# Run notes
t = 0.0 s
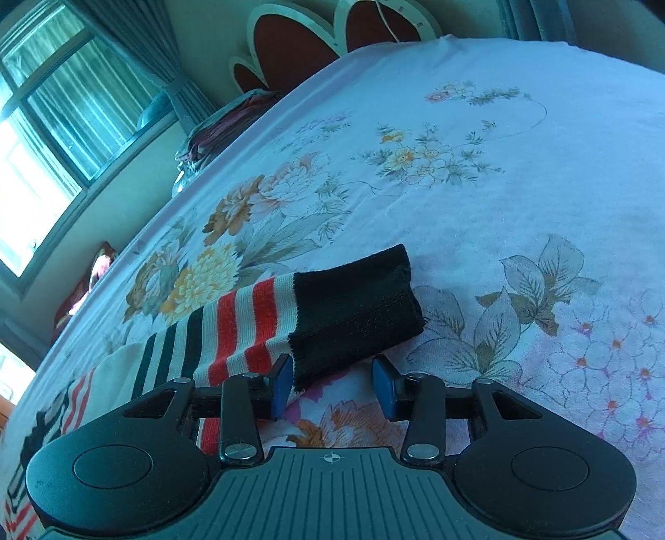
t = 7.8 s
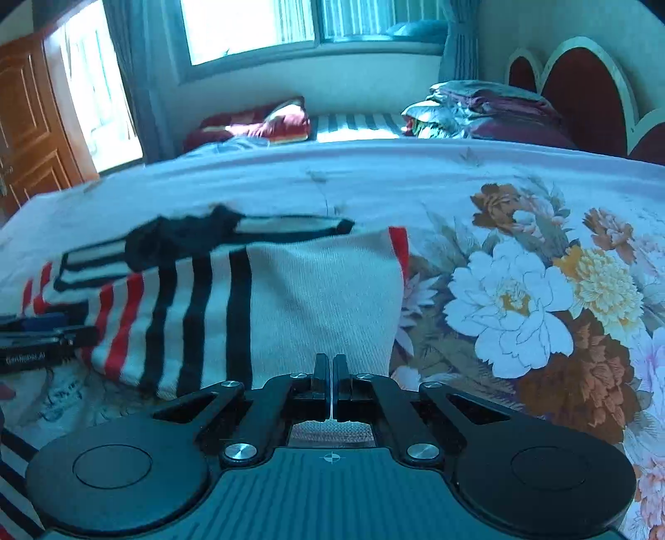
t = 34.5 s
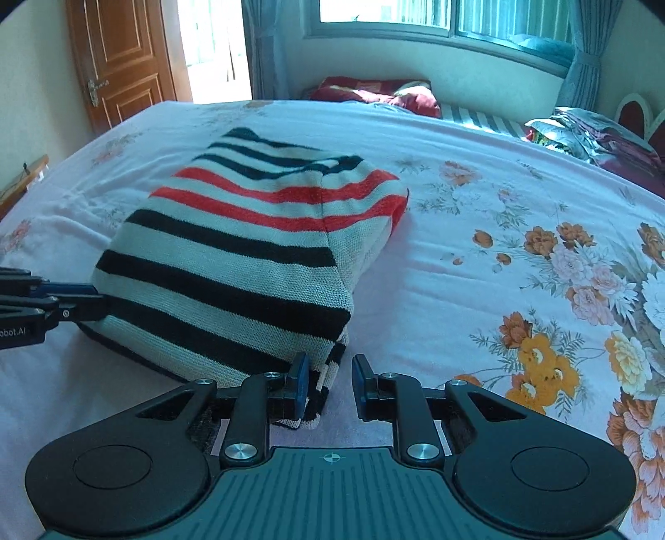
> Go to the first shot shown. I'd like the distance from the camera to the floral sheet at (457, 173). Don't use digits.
twenty centimetres
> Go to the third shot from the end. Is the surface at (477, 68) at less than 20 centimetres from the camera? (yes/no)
no
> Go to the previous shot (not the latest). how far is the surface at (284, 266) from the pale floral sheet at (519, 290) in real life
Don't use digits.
twenty-one centimetres
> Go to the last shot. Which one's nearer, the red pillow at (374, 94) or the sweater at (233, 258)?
the sweater
